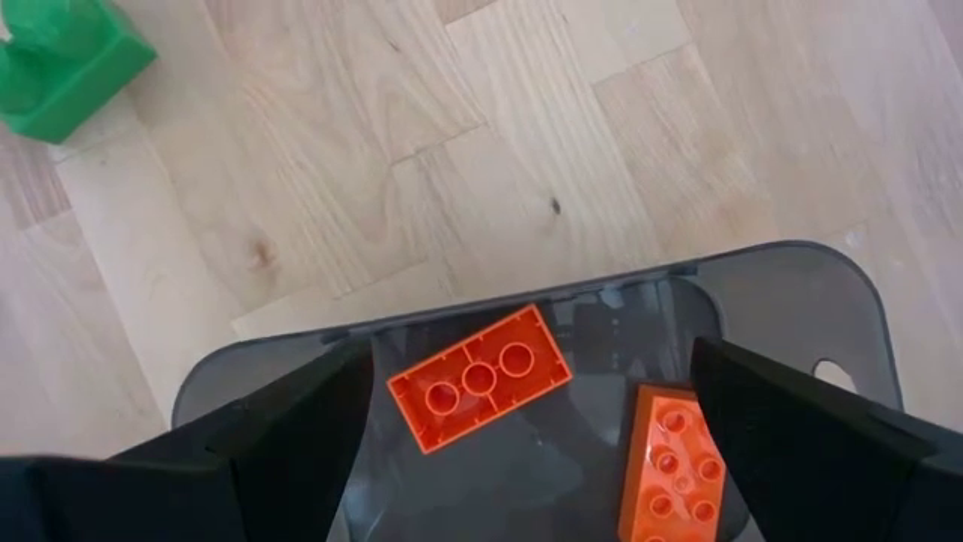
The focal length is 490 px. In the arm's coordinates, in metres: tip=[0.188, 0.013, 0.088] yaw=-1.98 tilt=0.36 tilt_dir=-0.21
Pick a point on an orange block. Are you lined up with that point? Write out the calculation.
Orange block: pixel (503, 368)
Spot straight below the gripper: (527, 325)
Error right in the image ≈ -0.008 m
Error up in the image ≈ -0.014 m
Image right, in the arm's axes = (cos(yaw), sin(yaw)) = (cos(-1.98), sin(-1.98)) = (-0.398, -0.917)
Image up, in the arm's axes = (-sin(yaw), cos(yaw)) = (0.917, -0.398)
Move = error right × image right + error up × image up = -0.008 × (-0.398, -0.917) + (-0.014) × (0.917, -0.398) = (-0.010, 0.013) m
Goal = tip + move = (0.188, 0.013) + (-0.010, 0.013) = (0.178, 0.026) m
Distance to move = √((-0.010)² + 0.013²) = 0.016 m
Lined up (within 0.02 m)? 0.016 < 0.02, so yes
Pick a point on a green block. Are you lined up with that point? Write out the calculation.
Green block: pixel (75, 53)
Spot straight below the gripper: (527, 325)
Error right in the image ≈ -0.177 m
Error up in the image ≈ 0.105 m
Image right, in the arm's axes = (cos(yaw), sin(yaw)) = (cos(-1.98), sin(-1.98)) = (-0.398, -0.917)
Image up, in the arm's axes = (-sin(yaw), cos(yaw)) = (0.917, -0.398)
Move = error right × image right + error up × image up = -0.177 × (-0.398, -0.917) + 0.105 × (0.917, -0.398) = (0.167, 0.121) m
Goal = tip + move = (0.188, 0.013) + (0.167, 0.121) = (0.355, 0.134) m
Distance to move = √(0.167² + 0.121²) = 0.206 m
Lined up (within 0.02 m)? 0.206 ≥ 0.02, so no
